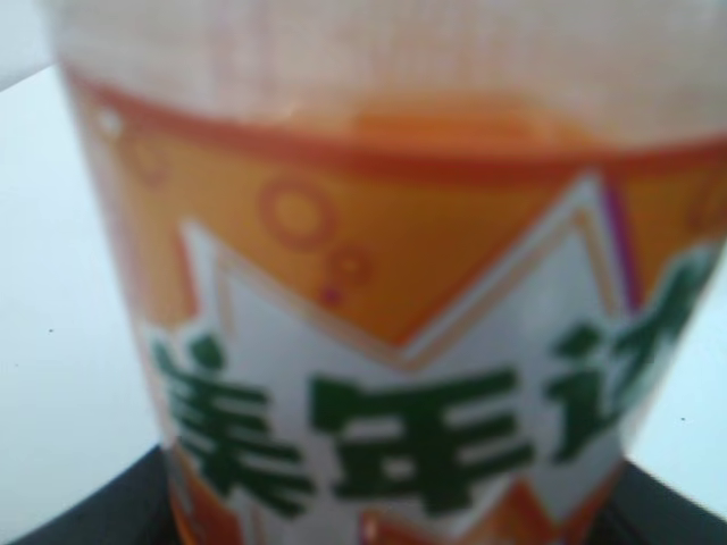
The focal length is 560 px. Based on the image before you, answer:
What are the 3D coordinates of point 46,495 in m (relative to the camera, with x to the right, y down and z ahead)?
(-0.097, 0.074, 0.173)

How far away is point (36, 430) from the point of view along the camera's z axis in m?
0.191

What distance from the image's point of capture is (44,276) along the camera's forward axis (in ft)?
0.849

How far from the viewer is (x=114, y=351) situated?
0.704 ft

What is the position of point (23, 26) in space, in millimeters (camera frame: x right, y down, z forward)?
(-280, -187, 463)

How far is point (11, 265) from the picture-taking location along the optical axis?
26.8cm

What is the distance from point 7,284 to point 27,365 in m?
0.060

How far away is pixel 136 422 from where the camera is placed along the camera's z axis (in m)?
0.190

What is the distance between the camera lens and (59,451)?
7.22 inches

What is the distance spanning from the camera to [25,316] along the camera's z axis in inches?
9.36

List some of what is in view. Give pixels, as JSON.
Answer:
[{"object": "label", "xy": [432, 385]}]

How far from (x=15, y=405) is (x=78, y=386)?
2.2 cm

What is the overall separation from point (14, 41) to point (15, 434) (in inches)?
15.53

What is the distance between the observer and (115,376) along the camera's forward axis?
8.08 inches
